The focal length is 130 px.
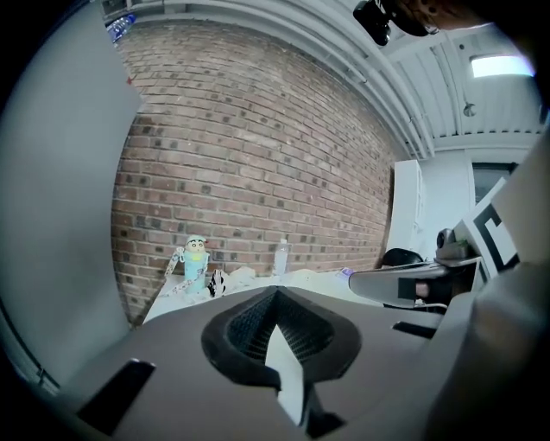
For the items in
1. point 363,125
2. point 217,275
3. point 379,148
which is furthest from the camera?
point 379,148

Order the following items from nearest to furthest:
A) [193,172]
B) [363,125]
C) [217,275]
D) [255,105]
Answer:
[217,275] < [193,172] < [255,105] < [363,125]

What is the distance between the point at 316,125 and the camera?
0.713m

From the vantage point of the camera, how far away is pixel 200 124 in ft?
1.546

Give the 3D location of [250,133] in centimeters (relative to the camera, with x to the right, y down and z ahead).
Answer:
(-11.7, -42.7, 56.8)

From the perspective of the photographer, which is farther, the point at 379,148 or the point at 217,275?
the point at 379,148

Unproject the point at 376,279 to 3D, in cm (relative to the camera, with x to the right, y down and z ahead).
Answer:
(10.7, 6.2, 11.1)

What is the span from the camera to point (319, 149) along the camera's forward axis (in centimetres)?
73.6

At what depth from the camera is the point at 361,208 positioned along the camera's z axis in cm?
95.6

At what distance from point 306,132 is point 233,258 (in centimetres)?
81.5

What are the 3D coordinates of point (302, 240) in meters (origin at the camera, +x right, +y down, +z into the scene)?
(0.162, 0.119, 0.747)

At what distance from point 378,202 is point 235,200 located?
129.0 centimetres

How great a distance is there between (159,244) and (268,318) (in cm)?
62.5

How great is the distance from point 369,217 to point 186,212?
1321 millimetres

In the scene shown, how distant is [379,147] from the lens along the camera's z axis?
1048mm

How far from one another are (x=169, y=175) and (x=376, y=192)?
59.84 inches

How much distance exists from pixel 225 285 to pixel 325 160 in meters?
0.862

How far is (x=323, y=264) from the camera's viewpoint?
0.838m

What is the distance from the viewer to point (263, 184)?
0.623 metres

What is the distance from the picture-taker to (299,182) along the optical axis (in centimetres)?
70.0

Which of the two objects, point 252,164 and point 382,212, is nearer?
point 252,164

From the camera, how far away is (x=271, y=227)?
0.662m

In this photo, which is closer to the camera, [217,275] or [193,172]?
[217,275]
